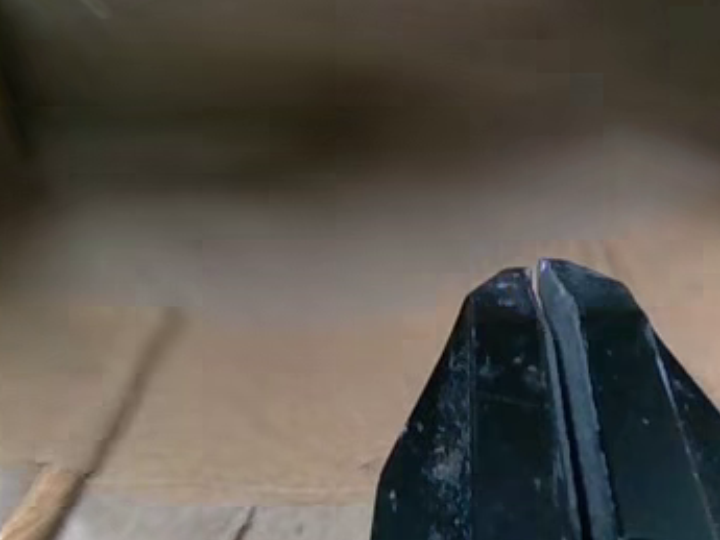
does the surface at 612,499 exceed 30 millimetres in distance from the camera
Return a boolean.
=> True
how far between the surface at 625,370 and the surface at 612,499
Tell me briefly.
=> About 13 millimetres apart.
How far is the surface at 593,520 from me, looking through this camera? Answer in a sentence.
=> Its depth is about 61 millimetres.
